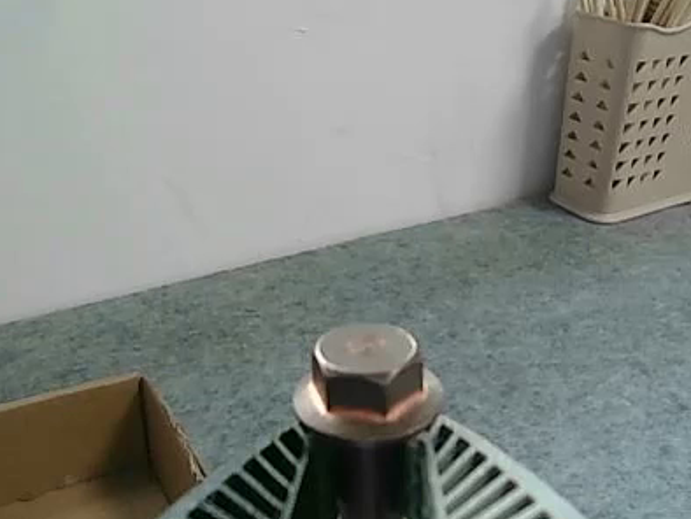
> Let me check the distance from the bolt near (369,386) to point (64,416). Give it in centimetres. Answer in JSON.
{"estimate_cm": 26.7}
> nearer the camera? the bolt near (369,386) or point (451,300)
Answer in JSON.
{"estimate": "bolt near (369,386)"}
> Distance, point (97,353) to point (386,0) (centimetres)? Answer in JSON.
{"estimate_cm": 30.0}
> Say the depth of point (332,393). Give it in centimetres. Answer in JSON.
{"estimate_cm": 11.3}
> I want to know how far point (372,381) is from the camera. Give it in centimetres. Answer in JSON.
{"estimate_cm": 10.8}
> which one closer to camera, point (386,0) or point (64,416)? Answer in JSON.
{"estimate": "point (64,416)"}
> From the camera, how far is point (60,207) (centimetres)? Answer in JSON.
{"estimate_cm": 47.7}
